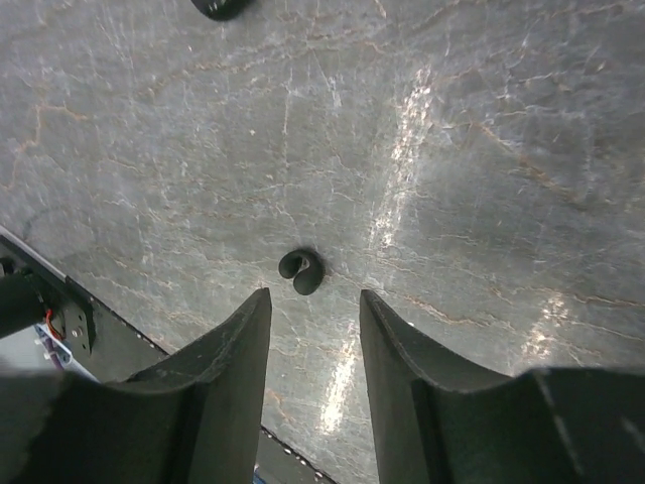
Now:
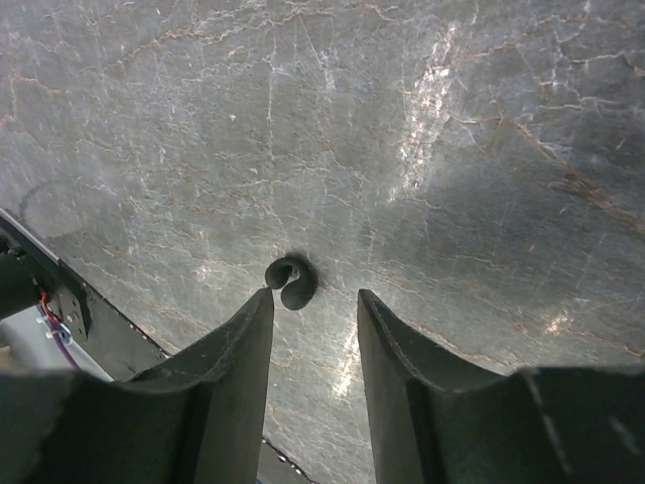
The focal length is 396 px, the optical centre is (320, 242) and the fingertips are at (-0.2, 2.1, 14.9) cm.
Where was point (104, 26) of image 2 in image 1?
[138, 61]
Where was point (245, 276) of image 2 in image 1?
[258, 273]
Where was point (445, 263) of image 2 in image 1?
[433, 242]
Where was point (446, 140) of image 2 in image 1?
[430, 142]
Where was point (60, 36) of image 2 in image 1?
[94, 70]
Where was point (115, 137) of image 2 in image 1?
[139, 155]
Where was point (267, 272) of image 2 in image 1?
[280, 265]
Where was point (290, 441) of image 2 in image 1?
[296, 431]
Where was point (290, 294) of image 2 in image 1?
[302, 281]
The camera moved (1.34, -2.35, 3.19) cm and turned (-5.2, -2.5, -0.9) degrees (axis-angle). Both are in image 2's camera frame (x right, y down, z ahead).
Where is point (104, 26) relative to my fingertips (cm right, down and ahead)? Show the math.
Same point in image 1: (138, 61)
Lens distortion: small
With the camera's turn undone = (138, 61) rotated by (5.2, 2.5, 0.9) degrees = (154, 17)
Parallax in x = 154 − 104 = 50 px
Pixels from centre = 154 − 320 = -166 px
Depth = (focal length × move right − pixels from centre × move ahead) / parallax = (396 × 1.34 − (-166) × 3.19) / 50 = (530.64 − (-529.54)) / 50 = 1060.18 / 50 = 21.2 cm
Right of the camera ≈ -11.8 cm
Down from the camera ≈ -11.7 cm
From the fingertips = (right, down, depth) − fingertips = (-11.8, -11.7, 21.2) − (-0.2, 2.1, 14.9) = (-11.6, -13.8, 6.3) cm
Between the fingers? no
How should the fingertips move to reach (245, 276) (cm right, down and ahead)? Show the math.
Same point in image 1: (258, 273)
Lens distortion: small
With the camera's turn undone = (258, 273) rotated by (5.2, 2.5, 0.9) degrees = (276, 236)
Parallax in y = 236 − 276 = -40 px
Pixels from centre = 236 − 242 = -6 px
Depth = (focal length × move down − pixels from centre × move ahead) / parallax = (396 × (-2.35) − (-6) × 3.19) / (-40) = (-930.6 − (-19.14)) / (-40) = -911.46 / (-40) = 22.8 cm
Right of the camera = (x − centre x) × depth / focal length = (245 − 320) × 22.8 / 396 = -4.3 cm
Down from the camera = (y − centre y) × depth / focal length = (276 − 242) × 22.8 / 396 = 2.0 cm
From the fingertips = (right, down, depth) − fingertips = (-4.3, 2.0, 22.8) − (-0.2, 2.1, 14.9) = (-4.1, -0.1, 7.9) cm
Between the fingers? no
